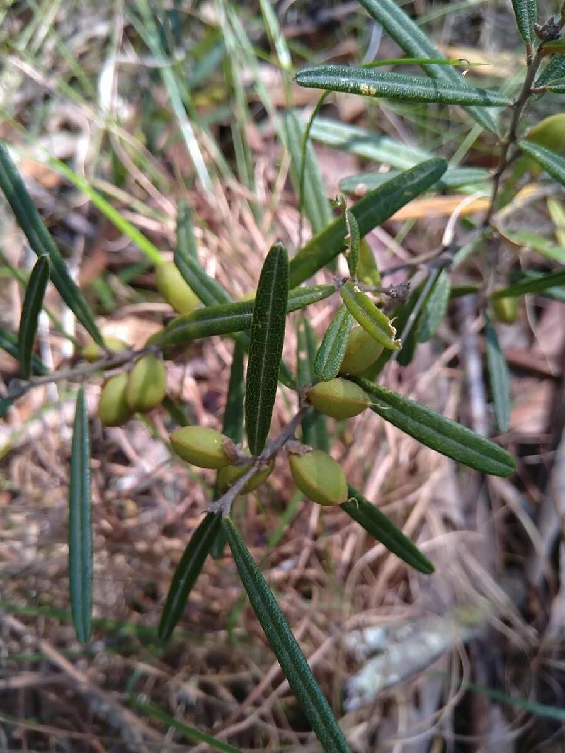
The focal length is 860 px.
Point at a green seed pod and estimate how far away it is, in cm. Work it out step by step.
Position in the image: (203, 446)
Endpoints: (169, 437), (234, 458)
Apparent size = √((234 − 169)² + (458 − 437)²) = 68 px
Physical size ≈ 1.0 cm
Depth = focal length × physical size ÷ apparent size = 860 × 1.0 ÷ 68 = 12.6 cm
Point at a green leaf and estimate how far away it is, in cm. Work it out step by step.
Position in the image: (80, 525)
Endpoints: (80, 389), (82, 642)
Apparent size = √((82 − 80)² + (642 − 389)²) = 253 px
Physical size ≈ 4.4 cm
Depth = focal length × physical size ÷ apparent size = 860 × 4.4 ÷ 253 = 15.0 cm
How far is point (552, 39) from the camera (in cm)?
12.0
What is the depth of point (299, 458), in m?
0.126
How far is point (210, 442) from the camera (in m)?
0.126
